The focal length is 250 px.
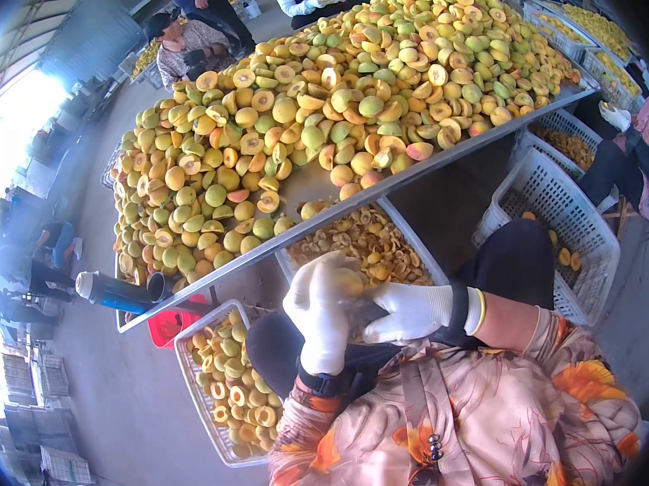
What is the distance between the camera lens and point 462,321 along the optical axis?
25.6cm

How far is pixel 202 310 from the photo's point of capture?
0.942 metres

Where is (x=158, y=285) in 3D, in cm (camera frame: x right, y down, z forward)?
(-49.1, 12.3, 61.6)

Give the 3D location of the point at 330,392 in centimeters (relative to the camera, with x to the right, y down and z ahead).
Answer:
(1.0, 19.7, 28.7)

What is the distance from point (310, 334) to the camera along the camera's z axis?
0.954ft

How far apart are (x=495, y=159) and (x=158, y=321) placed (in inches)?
63.16

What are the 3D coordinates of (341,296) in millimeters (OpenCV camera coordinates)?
(20, 62, 285)

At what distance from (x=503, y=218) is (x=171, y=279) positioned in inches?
38.76

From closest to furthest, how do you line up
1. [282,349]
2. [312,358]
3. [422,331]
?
[422,331] → [312,358] → [282,349]

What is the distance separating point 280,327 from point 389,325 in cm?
17.7

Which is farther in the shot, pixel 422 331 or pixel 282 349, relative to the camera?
pixel 282 349

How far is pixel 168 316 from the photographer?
93.8 centimetres

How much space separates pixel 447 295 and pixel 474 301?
3.7 centimetres

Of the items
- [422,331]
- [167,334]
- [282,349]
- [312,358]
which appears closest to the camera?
[422,331]

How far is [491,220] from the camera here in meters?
0.619

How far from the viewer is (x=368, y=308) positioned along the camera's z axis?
291 mm

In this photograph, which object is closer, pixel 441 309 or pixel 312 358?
pixel 441 309

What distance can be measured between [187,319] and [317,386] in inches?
28.77

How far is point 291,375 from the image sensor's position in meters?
0.352

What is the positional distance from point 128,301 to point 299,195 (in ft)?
1.962

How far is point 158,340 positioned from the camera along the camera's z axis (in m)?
0.825

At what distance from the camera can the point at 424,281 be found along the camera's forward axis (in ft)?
2.131
